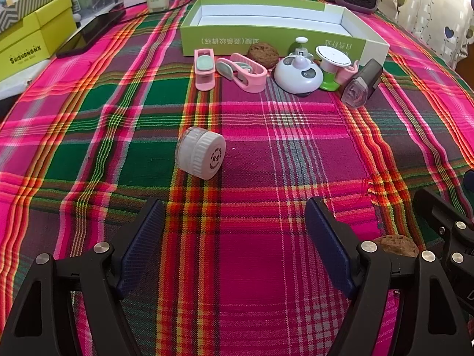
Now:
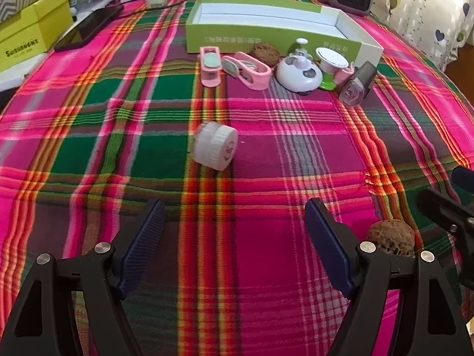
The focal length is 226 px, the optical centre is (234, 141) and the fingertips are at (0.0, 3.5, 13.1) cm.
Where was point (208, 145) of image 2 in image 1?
[191, 153]
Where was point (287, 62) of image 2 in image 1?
[286, 63]
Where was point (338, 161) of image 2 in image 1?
[338, 168]
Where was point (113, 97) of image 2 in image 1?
[107, 103]
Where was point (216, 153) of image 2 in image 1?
[200, 161]
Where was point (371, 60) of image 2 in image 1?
[376, 58]
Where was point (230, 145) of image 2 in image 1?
[216, 153]
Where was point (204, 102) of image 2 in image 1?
[196, 106]
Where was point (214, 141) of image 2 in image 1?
[197, 149]
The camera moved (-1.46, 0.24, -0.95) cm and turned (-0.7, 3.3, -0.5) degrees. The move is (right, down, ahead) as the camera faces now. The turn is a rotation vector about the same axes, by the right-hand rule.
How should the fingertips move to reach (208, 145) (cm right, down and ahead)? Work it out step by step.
Match in image 1: (191, 153)
Lens distortion: small
Corrected for the turn = (191, 153) rotated by (0.7, -3.3, 0.5) degrees = (177, 150)
Parallax in x = 177 - 208 = -31 px
Pixels from centre = 177 - 234 = -57 px
Depth = (focal length * move right - pixels from centre * move ahead) / parallax = (226 * (-1.46) - (-57) * (-0.95)) / (-31) = (-329.96 - 54.15) / (-31) = -384.11 / (-31) = 12.4 cm
Right of the camera = (x - centre x) * depth / focal length = (208 - 234) * 12.4 / 226 = -1.4 cm
Down from the camera = (y - centre y) * depth / focal length = (145 - 141) * 12.4 / 226 = 0.2 cm
Offset = (right, down, depth) - fingertips = (-1.4, 0.2, 12.4) - (0.0, 3.5, 13.1) = (-1.4, -3.3, -0.7) cm
Between the fingers? no
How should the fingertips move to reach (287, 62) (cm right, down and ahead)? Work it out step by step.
Match in image 1: (286, 63)
Lens distortion: small
Corrected for the turn = (286, 63) rotated by (0.7, -3.3, 0.5) degrees = (273, 61)
Parallax in x = 273 - 287 = -14 px
Pixels from centre = 273 - 234 = 39 px
Depth = (focal length * move right - pixels from centre * move ahead) / parallax = (226 * (-1.46) - 39 * (-0.95)) / (-14) = (-329.96 - (-37.05)) / (-14) = -292.91 / (-14) = 20.9 cm
Right of the camera ≈ 5.3 cm
Down from the camera ≈ -7.8 cm
Offset = (right, down, depth) - fingertips = (5.3, -7.8, 20.9) - (0.0, 3.5, 13.1) = (5.3, -11.3, 7.8) cm
Between the fingers? no
